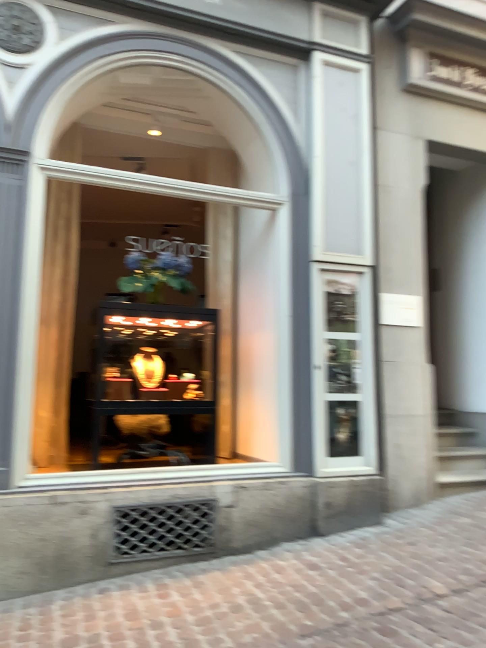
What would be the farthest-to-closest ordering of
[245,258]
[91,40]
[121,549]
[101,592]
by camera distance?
[245,258] > [91,40] > [121,549] > [101,592]

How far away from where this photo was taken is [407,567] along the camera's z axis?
3.16m

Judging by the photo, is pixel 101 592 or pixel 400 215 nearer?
pixel 101 592

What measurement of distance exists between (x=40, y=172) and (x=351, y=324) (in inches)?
100.0

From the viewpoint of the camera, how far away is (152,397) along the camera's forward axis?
4.13m

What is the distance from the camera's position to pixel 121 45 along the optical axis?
3.77 m

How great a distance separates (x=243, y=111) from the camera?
412cm

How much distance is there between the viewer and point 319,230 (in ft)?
13.5

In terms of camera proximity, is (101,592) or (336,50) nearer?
(101,592)

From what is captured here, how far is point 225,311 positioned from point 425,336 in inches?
67.1

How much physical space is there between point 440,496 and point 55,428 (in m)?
3.11

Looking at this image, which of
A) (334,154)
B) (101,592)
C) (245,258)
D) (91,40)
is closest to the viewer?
(101,592)

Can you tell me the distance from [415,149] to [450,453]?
2.52 metres

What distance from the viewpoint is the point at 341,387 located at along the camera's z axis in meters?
4.23

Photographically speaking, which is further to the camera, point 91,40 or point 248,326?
point 248,326

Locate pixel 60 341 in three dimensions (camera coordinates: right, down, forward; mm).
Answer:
(-1396, 191, 4129)

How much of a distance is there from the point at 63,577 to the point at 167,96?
11.2 feet

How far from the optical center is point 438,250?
481 centimetres

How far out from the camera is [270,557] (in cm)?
341

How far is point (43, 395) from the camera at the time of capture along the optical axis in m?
3.99

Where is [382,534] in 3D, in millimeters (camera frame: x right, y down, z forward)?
(975, 1509, 3725)

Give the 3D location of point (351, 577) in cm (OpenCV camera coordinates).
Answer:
(63, 149, 306)

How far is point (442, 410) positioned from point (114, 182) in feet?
10.4
